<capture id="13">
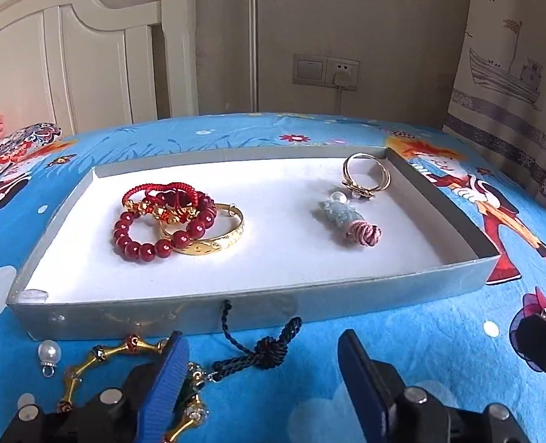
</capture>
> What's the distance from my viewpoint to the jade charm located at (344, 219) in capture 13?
8.2 in
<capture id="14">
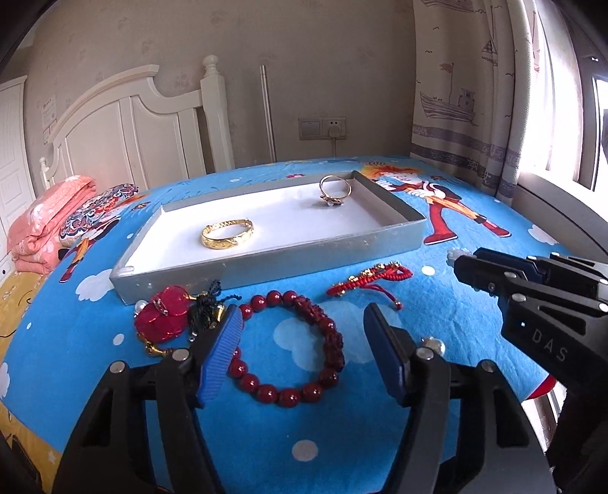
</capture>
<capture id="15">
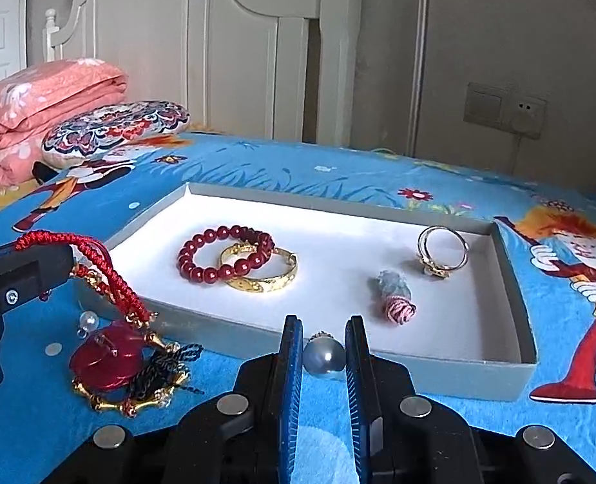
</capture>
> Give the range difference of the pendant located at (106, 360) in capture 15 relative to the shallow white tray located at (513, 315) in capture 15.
-1.4 in
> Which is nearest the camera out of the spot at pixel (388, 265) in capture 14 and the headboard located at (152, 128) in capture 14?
the spot at pixel (388, 265) in capture 14
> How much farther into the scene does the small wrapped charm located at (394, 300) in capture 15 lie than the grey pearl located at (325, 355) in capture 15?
5.3 in
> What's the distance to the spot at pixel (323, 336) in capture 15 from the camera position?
4.7 in
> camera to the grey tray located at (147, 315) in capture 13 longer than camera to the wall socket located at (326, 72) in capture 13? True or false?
false
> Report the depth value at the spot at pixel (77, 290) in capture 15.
9.7 in
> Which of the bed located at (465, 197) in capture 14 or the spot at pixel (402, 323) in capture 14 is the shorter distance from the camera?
the spot at pixel (402, 323) in capture 14
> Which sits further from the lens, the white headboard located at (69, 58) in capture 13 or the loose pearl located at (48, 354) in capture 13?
the white headboard
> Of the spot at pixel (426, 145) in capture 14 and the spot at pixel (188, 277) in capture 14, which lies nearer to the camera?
the spot at pixel (188, 277) in capture 14
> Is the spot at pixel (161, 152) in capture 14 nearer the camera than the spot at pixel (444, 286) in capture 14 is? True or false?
false
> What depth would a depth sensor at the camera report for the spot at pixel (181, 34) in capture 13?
25.9 in
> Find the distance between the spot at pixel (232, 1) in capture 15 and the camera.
35.9 in
